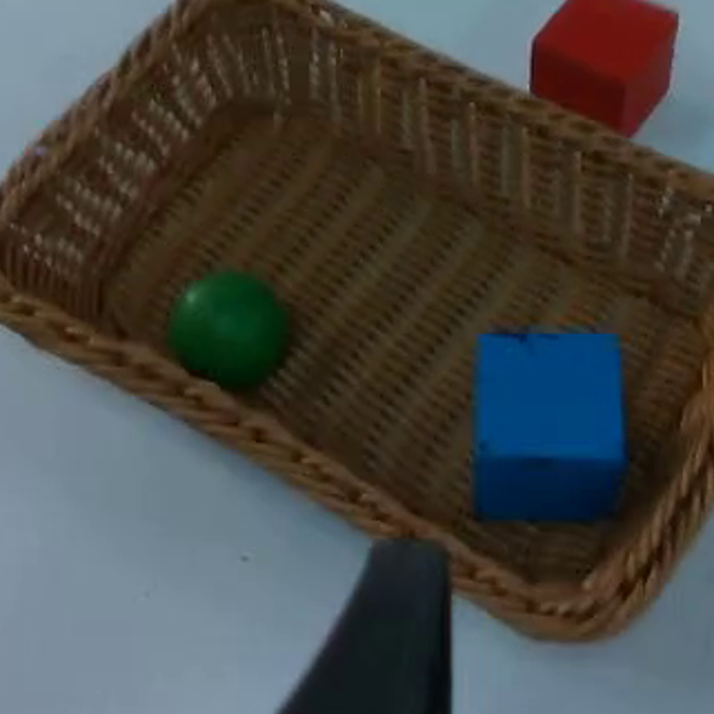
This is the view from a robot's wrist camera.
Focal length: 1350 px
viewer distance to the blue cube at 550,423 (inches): 18.0
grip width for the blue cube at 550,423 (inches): 2.0
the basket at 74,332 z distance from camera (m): 0.488
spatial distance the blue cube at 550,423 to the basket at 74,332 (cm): 17.4
